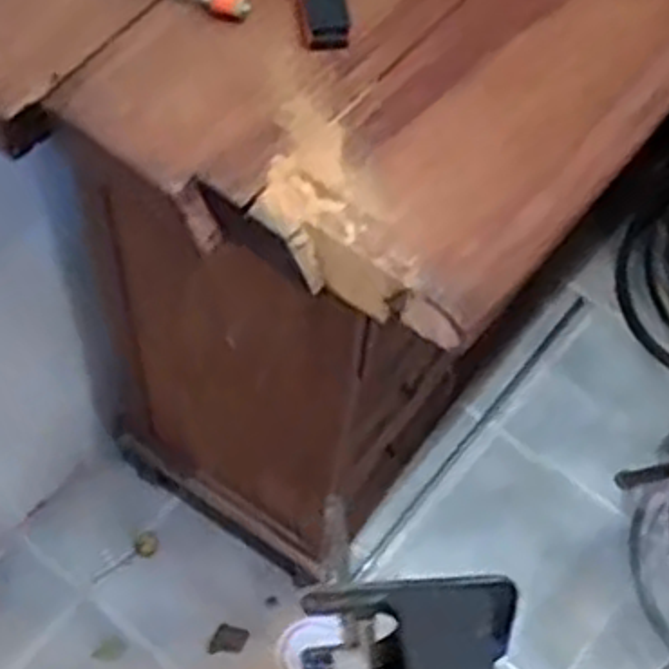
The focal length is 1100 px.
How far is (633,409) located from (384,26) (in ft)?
3.816

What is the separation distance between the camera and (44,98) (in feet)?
2.318

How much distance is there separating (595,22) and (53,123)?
36.3 cm

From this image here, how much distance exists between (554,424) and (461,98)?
112.0cm

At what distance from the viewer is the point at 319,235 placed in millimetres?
668

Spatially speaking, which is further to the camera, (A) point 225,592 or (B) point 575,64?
(A) point 225,592

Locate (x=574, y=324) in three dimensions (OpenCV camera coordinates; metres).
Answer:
(0.399, -0.015, 1.857)

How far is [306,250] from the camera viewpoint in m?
0.671

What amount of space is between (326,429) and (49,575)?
596 mm

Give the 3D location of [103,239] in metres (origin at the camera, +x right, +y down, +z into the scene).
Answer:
(-0.229, -0.093, 1.104)

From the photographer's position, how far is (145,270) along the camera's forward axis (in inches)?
42.71

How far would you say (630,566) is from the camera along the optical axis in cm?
164.4

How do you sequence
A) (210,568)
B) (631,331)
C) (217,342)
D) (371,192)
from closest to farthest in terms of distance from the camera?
1. (371,192)
2. (217,342)
3. (210,568)
4. (631,331)

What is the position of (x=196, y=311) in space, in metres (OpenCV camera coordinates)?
(-0.138, -0.022, 1.107)

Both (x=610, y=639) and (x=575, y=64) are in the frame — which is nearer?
(x=575, y=64)

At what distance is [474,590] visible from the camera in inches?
15.46

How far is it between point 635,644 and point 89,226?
101.4 cm

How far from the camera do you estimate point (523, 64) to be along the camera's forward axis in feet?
2.421

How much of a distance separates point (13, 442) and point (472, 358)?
74.7 centimetres

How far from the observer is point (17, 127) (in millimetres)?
713

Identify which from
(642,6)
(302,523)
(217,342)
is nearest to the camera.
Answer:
(642,6)

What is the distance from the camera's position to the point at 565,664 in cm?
154.9

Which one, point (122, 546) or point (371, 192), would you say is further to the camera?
point (122, 546)
